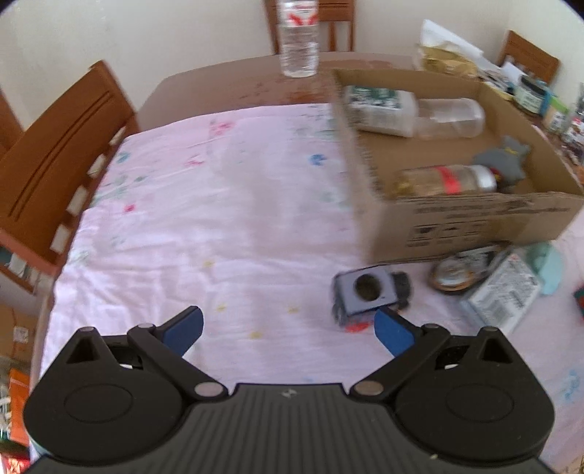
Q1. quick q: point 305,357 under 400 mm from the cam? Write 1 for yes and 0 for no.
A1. 1

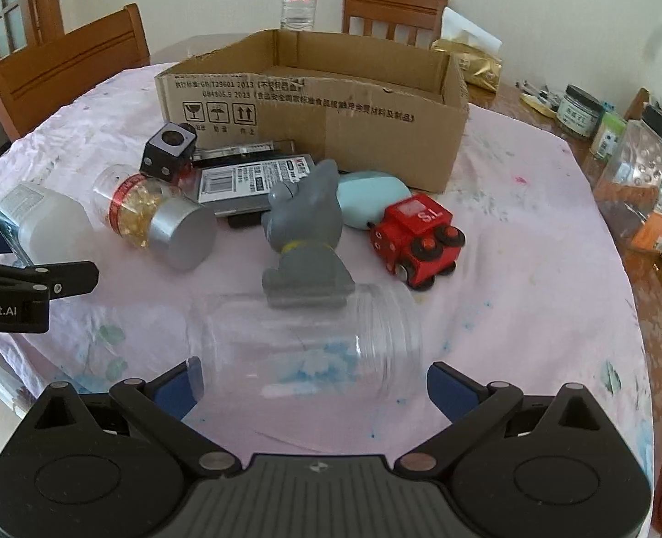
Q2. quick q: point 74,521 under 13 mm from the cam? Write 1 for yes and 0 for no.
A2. 0

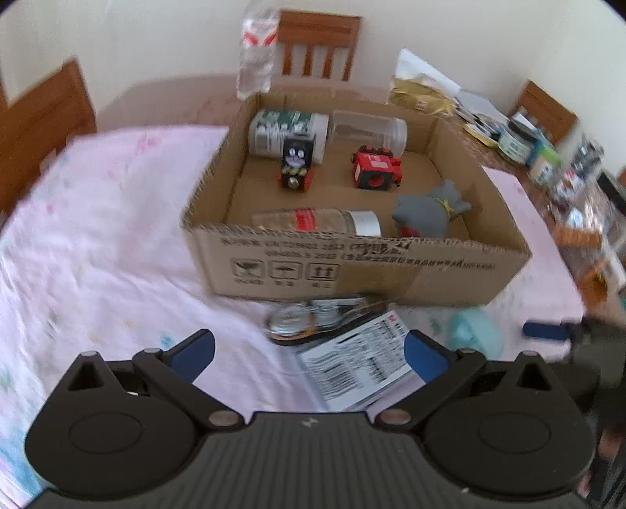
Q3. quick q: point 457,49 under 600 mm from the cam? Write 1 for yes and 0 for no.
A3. 0

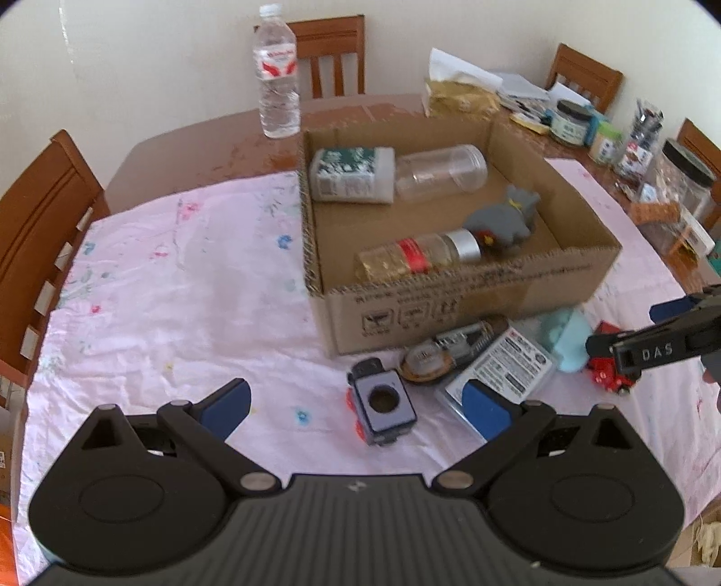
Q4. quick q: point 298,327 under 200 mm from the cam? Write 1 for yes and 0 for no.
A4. 0

